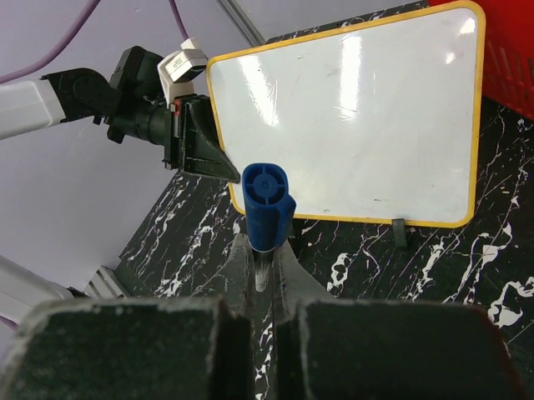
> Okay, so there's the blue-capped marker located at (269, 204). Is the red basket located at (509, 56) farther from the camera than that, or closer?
Farther.
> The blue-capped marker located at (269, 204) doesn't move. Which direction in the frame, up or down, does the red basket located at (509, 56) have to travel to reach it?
Down.
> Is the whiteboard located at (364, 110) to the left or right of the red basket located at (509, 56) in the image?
Left.
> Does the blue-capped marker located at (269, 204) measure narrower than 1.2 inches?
Yes.
